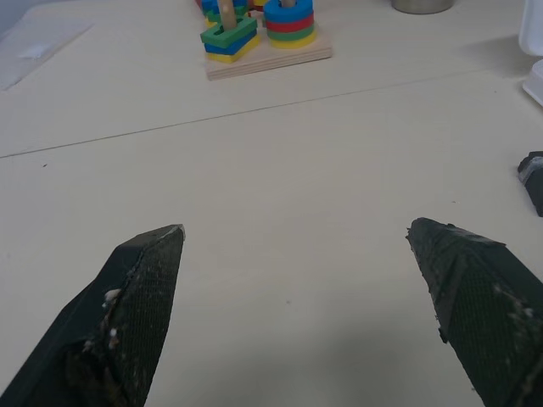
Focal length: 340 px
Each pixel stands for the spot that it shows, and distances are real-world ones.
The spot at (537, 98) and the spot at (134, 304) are 34 cm apart.
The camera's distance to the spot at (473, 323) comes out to 7 cm.
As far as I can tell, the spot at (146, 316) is 7 cm from the camera.
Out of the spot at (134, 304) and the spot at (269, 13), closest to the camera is the spot at (134, 304).
